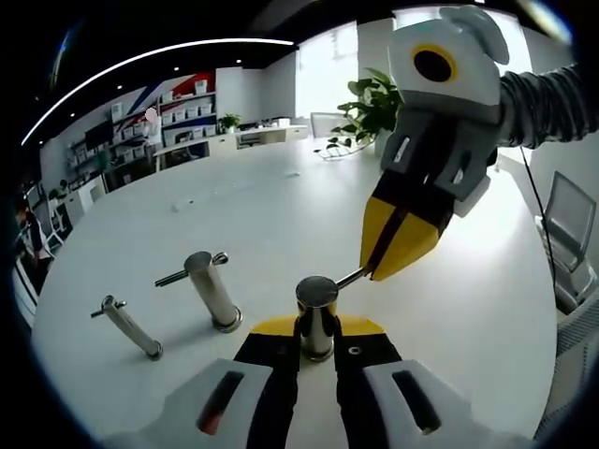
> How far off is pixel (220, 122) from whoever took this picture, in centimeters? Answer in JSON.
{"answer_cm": 272.3}
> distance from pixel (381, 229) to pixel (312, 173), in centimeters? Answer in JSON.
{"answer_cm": 38.6}
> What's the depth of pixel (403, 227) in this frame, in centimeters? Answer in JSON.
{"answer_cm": 10.6}
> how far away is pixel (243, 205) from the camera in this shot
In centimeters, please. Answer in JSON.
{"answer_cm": 32.3}
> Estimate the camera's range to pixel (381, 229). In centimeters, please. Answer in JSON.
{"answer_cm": 11.4}
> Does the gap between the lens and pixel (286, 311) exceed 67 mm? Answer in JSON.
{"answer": true}
